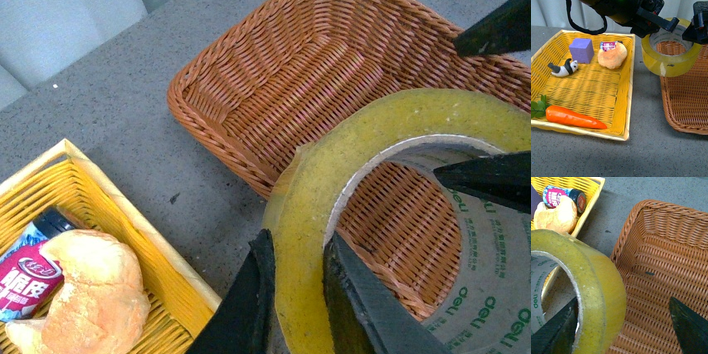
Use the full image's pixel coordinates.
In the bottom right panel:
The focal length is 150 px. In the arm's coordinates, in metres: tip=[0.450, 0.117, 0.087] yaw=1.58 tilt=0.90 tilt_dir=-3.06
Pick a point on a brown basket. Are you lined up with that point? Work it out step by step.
Brown basket: pixel (667, 217)
Going straight down, the gripper lands at: (620, 300)
Error right in the picture ≈ 0.087 m
Error up in the picture ≈ 0.165 m
Picture right, in the arm's axes = (cos(yaw), sin(yaw)) = (cos(1.58), sin(1.58)) = (-0.009, 1.000)
Picture up, in the arm's axes = (-sin(yaw), cos(yaw)) = (-1.000, -0.009)
Move = error right * picture right + error up * picture up = 0.087 * (-0.009, 1.000) + 0.165 * (-1.000, -0.009) = (-0.166, 0.086) m
New position = tip + move = (0.450, 0.117) + (-0.166, 0.086) = (0.284, 0.203) m
Distance to move = sqrt((-0.166)^2 + 0.086^2) = 0.187 m
Lined up (within 0.02 m)? 0.187 >= 0.02, so no
